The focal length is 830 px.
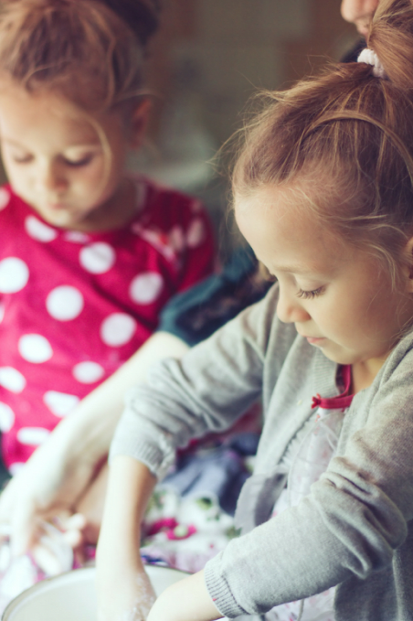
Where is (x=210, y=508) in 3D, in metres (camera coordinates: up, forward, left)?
(-0.28, 1.17, -0.01)

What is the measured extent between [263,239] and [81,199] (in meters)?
0.51

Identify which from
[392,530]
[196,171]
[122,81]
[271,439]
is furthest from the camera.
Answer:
[196,171]

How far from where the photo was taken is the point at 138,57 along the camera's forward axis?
3.97 ft

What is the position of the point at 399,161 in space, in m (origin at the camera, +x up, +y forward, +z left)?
(0.12, 0.69, -0.16)

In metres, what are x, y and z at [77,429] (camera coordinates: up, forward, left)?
(-0.17, 1.15, 0.18)

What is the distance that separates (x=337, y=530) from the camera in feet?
2.07

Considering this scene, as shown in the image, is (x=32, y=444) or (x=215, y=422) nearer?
(x=215, y=422)

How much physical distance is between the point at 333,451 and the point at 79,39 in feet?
2.10

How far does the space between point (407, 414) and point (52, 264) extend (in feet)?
2.42

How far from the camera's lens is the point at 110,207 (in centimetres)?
130

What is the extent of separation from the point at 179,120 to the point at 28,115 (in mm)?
1062

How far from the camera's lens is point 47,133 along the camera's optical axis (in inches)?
43.1

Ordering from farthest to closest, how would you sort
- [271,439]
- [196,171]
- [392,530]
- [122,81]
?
1. [196,171]
2. [122,81]
3. [271,439]
4. [392,530]

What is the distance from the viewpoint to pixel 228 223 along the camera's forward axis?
89 cm

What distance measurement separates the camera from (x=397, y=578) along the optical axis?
76 cm

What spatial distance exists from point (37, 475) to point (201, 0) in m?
1.45

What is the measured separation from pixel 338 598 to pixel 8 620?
1.08ft

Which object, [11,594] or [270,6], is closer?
[11,594]

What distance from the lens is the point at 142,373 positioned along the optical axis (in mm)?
1158

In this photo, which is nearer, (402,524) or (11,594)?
(402,524)

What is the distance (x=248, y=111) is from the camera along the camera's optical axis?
0.81 metres

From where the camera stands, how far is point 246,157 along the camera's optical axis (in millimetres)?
748
